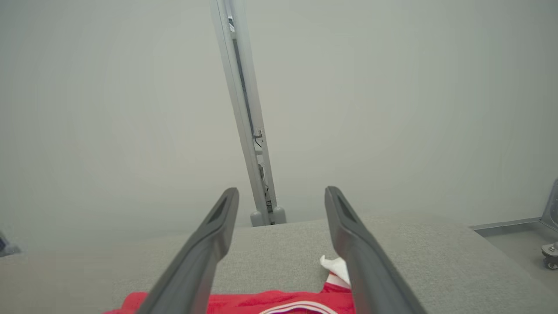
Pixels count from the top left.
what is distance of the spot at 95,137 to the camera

The spot at 95,137 sits about 60.7 cm away.

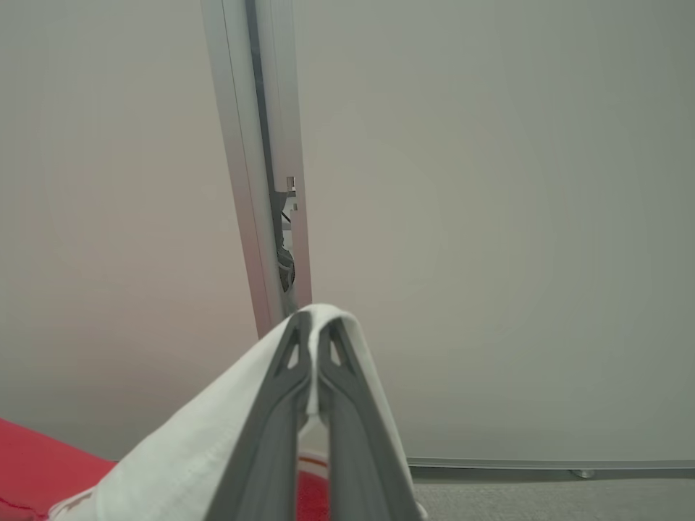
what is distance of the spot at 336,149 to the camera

The spot at 336,149 sits about 33.9 cm away.

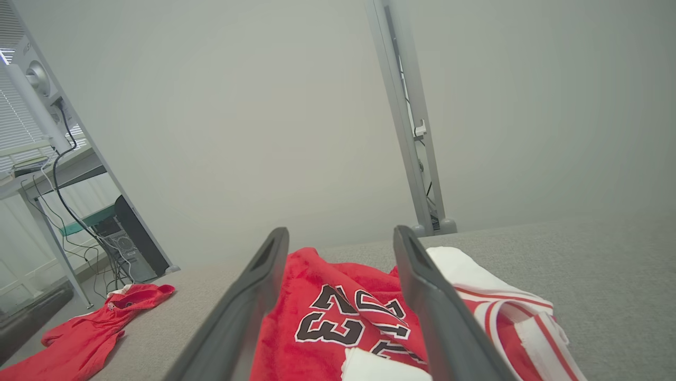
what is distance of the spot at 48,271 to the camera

The spot at 48,271 sits about 177.4 cm away.

